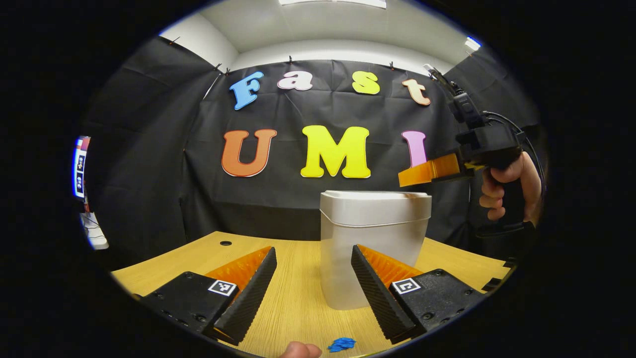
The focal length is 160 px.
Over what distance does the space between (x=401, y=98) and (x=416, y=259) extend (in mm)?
1006

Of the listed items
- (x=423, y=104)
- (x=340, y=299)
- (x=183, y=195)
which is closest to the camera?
(x=340, y=299)

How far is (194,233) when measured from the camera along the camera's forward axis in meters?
0.661

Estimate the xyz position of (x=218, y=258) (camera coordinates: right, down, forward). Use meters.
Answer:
(-0.332, 0.291, 0.403)

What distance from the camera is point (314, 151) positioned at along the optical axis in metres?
0.739

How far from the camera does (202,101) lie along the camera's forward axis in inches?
26.94

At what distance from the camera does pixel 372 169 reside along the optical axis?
0.748 metres

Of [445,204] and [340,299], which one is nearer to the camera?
[340,299]

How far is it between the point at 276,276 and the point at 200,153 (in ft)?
2.507

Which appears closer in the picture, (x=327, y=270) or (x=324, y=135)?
(x=327, y=270)

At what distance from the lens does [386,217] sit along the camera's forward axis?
0.682ft

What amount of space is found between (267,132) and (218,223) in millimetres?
604

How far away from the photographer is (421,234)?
225 mm

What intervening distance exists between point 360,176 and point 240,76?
109.5cm

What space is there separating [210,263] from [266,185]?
462 millimetres

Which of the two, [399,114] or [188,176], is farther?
[399,114]

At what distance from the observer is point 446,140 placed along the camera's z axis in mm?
686

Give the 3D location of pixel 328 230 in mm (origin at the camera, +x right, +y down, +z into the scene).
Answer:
(21, 92, 260)

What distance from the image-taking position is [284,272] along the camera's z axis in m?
0.402

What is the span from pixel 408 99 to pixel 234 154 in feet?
3.640

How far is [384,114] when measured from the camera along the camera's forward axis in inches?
30.17

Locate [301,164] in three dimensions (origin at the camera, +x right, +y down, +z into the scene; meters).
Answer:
(-0.072, -0.096, 0.736)

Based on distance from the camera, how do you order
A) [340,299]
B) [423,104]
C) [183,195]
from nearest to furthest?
[340,299] → [183,195] → [423,104]
